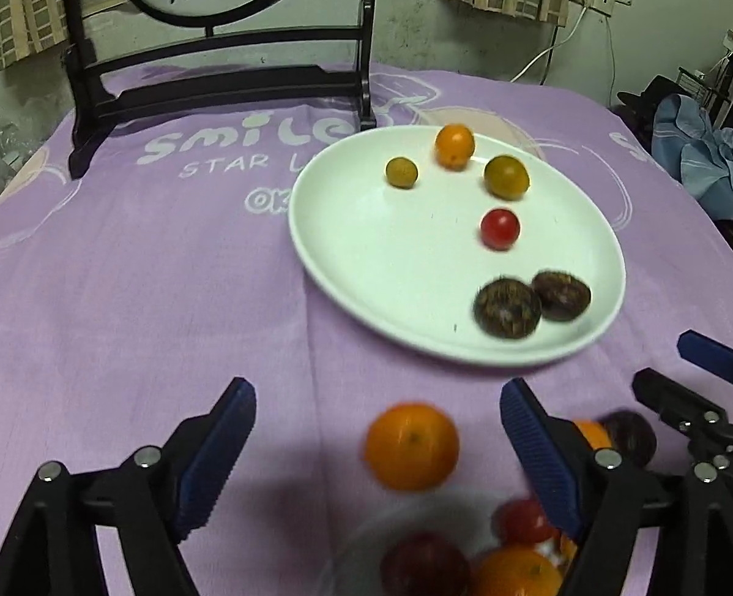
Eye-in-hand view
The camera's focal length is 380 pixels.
Estimate depth: the spot at pixel x=174, y=424. (in metres) Reply in plain English.
Answer: Maybe 0.177 metres.
Which object lies further away from the lens, the spot at pixel x=145, y=211 or the spot at pixel x=519, y=342? Reply in plain English.
Answer: Probably the spot at pixel x=145, y=211.
Find the depth of the spot at pixel x=659, y=444. (in metres) Reply in plain English.
Answer: Close to 0.179 metres.
Between the spot at pixel x=426, y=476 and the spot at pixel x=172, y=387, what's closest to the camera? Reply in plain English.
Answer: The closer one is the spot at pixel x=426, y=476.
What depth does the camera see the spot at pixel x=651, y=365 at? (in metres) Reply in plain English.
Answer: 0.216 metres.
Estimate how far the spot at pixel x=174, y=424 lies from the spot at pixel x=519, y=342 in the physical scene. (in metres) Reply in plain English.
Answer: My estimate is 0.203 metres.
